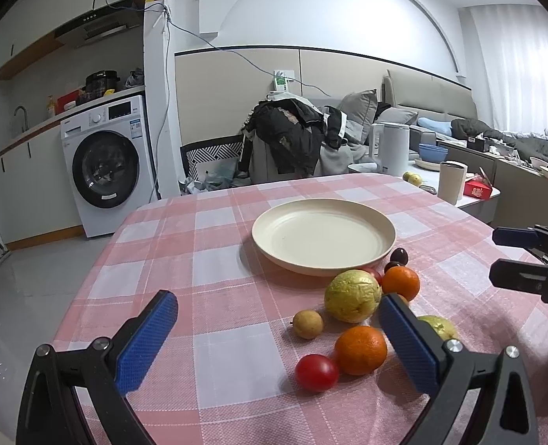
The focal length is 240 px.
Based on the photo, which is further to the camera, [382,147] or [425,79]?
[425,79]

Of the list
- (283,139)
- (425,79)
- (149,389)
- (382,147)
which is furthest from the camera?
(425,79)

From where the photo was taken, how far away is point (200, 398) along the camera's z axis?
0.165 meters

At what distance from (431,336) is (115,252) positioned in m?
0.490

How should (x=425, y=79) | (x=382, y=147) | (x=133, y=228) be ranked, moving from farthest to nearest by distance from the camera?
(x=425, y=79), (x=382, y=147), (x=133, y=228)

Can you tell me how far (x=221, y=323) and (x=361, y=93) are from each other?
199.0 centimetres

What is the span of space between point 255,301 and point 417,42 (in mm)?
3454

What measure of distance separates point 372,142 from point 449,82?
273.8 centimetres

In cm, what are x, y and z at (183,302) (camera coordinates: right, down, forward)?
(-11.6, 10.1, 28.0)

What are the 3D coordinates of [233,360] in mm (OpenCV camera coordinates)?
(-40, 133, 205)

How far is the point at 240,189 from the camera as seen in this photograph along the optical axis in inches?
25.53

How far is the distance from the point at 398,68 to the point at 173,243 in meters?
2.887

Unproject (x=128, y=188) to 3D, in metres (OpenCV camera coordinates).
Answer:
(-1.035, -0.243, 1.489)

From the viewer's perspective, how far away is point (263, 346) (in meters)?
0.220

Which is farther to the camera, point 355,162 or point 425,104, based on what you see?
point 425,104

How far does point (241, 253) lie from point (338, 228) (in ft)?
0.566

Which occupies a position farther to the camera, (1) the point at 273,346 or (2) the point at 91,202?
(2) the point at 91,202

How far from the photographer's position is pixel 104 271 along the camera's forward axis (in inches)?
13.22

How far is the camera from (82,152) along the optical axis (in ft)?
4.268

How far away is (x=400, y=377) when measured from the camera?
0.541 ft

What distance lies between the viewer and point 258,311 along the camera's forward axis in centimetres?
26.5

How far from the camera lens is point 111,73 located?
4.619 feet

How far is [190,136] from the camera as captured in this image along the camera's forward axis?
193.0 centimetres
